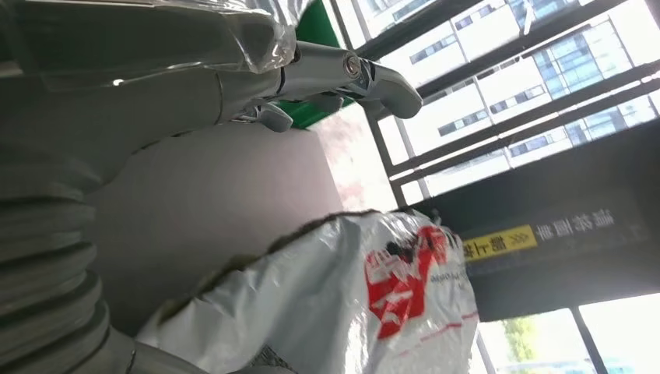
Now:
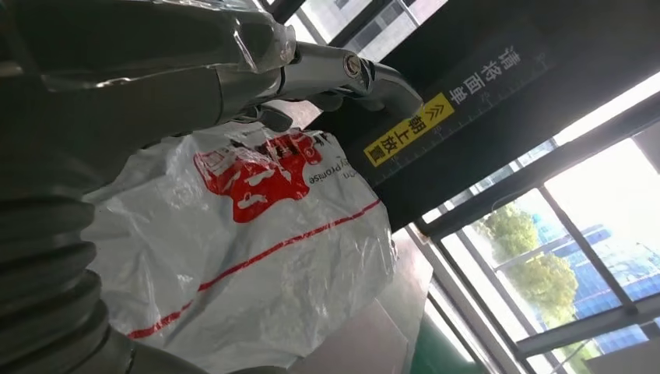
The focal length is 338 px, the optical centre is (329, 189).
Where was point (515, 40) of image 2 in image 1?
[611, 205]
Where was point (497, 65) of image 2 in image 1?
[589, 220]
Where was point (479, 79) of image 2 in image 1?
[568, 225]
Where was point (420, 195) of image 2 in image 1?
[483, 307]
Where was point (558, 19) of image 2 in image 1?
[658, 200]
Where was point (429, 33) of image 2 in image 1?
[532, 172]
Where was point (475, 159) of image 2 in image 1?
[546, 293]
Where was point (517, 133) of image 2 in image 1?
[594, 284]
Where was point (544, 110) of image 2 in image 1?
[625, 273]
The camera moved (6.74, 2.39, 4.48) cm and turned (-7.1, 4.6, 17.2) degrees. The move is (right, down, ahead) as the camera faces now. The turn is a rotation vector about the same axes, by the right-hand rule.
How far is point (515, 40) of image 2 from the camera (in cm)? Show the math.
Same point in image 1: (611, 205)
Lens distortion: small
With the camera's turn undone = (611, 205) rotated by (7.1, -4.6, -17.2) degrees = (559, 87)
Parallax in y = 87 - 40 = 47 px
Pixels from centre = 87 - 189 = -102 px
Depth = (focal length × move down - pixels from centre × move ahead) / parallax = (338 × 2.39 - (-102) × 4.48) / 47 = (807.82 - (-456.96)) / 47 = 1264.78 / 47 = 26.9 cm
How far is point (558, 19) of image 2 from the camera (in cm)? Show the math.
Same point in image 1: (658, 200)
Lens distortion: small
With the camera's turn undone = (658, 200) rotated by (7.1, -4.6, -17.2) degrees = (598, 70)
Parallax in y = 70 - 19 = 51 px
Pixels from centre = 70 - 189 = -119 px
Depth = (focal length × move down - pixels from centre × move ahead) / parallax = (338 × 2.39 - (-119) × 4.48) / 51 = (807.82 - (-533.12)) / 51 = 1340.94 / 51 = 26.3 cm
